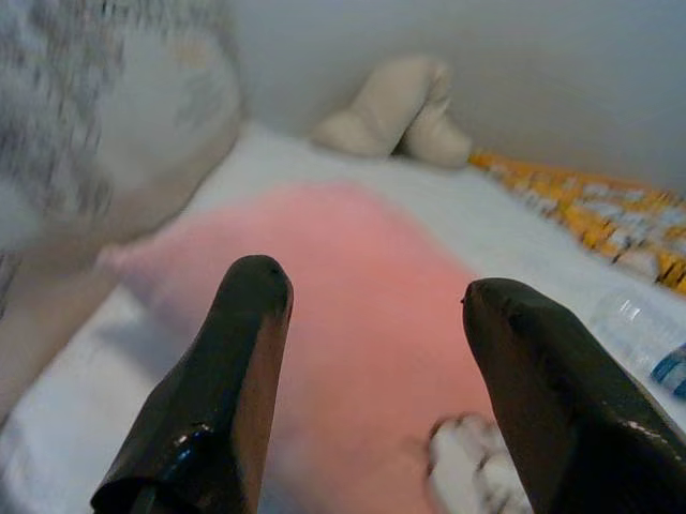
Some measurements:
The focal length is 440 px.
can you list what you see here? there's a pink pillow-like thing, a patterned cushion, a beige stuffed-looking object, a yellow and white patterned fabric, a clear plastic bottle and two dark gripper fingers.
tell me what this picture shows a gripper with two dark fingers is reaching toward a soft pink item on a white sheet, with a patterned cushion on the left and a clear bottle on the right.
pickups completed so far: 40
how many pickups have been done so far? 40 pickups
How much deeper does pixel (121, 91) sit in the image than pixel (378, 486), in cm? 28.3
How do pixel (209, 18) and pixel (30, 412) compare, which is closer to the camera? pixel (30, 412)
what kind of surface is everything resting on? it's all on a white sheet, probably a bed, up against a plain wall.
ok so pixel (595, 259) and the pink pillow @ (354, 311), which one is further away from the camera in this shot pixel (595, 259)
